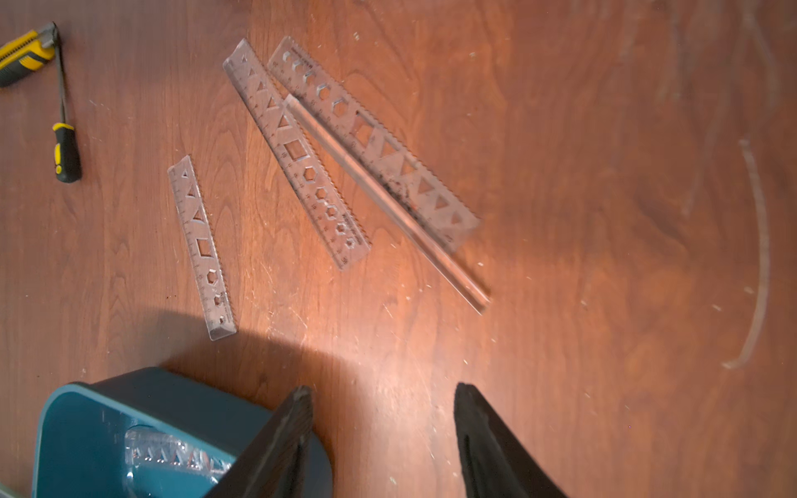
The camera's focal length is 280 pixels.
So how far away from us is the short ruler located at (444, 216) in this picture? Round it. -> 0.20 metres
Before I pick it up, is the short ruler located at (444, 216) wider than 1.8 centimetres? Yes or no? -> yes
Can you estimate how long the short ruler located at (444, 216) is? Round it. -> 0.21 metres
